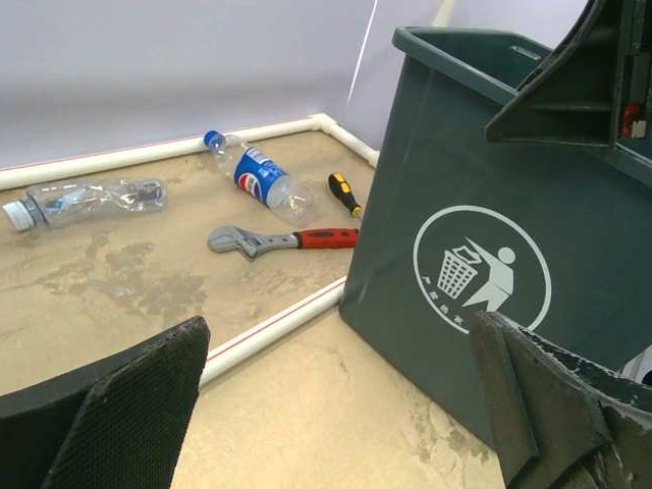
The dark green bin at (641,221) is located 0.233m from the end effector's fingertips.
